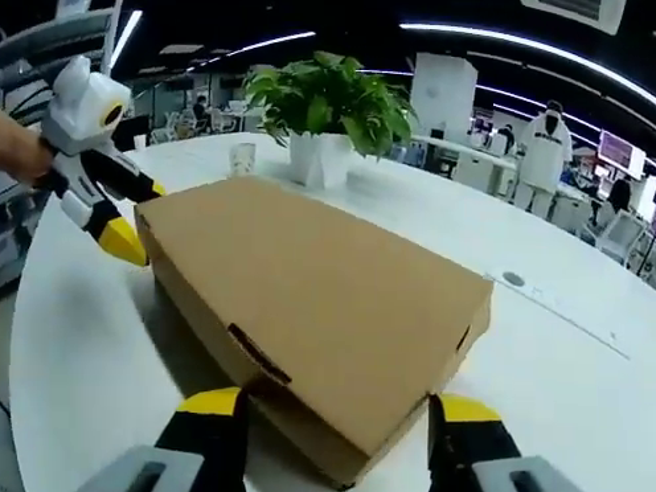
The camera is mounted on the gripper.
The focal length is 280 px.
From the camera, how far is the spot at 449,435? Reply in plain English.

Estimated at 0.07 m.

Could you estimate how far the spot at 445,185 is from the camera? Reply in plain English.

The depth is 0.83 m.

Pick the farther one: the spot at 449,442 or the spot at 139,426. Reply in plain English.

The spot at 139,426 lies farther out.

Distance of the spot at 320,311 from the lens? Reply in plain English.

Roughly 0.12 m from the viewpoint.

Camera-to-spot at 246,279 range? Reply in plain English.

About 0.14 m from the camera.

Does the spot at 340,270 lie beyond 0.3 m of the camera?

no

